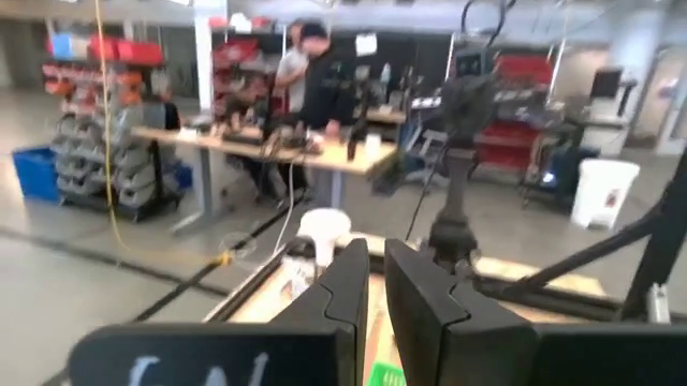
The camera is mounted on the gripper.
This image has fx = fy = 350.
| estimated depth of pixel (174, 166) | 3.3 m |
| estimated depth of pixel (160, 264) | 2.3 m |
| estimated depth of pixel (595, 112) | 3.4 m |
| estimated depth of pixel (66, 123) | 2.7 m |
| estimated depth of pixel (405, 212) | 3.2 m |
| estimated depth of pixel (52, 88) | 2.7 m |
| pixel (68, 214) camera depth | 2.9 m |
